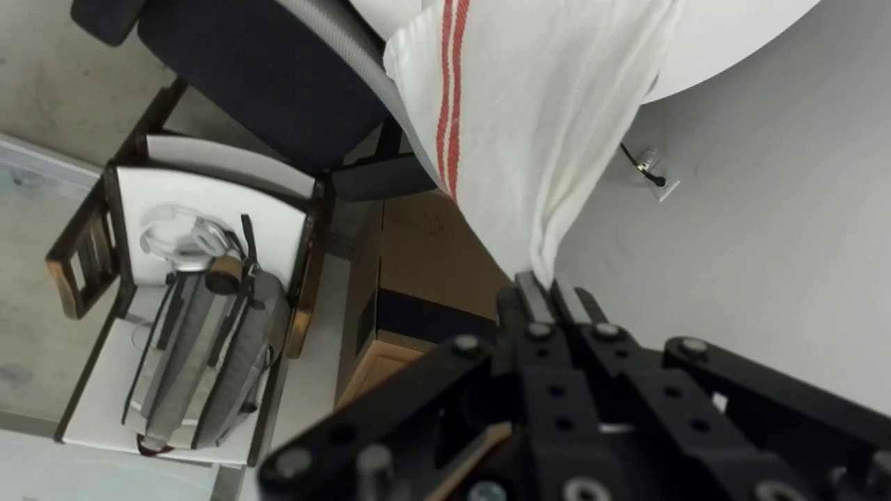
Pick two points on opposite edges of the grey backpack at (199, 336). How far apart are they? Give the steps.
True size ≈ 32.5 cm
Edges: (153, 321), (273, 361)
Apparent size = √((273 - 153)² + (361 - 321)²) = 126 px
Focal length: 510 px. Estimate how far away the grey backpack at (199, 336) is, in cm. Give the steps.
Distance from the camera = focal length · true size / apparent size = 510 · 32.5 / 126 = 131.5 cm
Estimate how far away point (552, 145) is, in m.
0.17
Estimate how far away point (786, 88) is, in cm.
111.9
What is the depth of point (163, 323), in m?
1.35
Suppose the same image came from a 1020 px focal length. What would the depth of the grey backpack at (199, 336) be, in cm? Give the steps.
Distance from the camera = focal length · true size / apparent size = 1020 · 32.5 / 126 = 263.1 cm
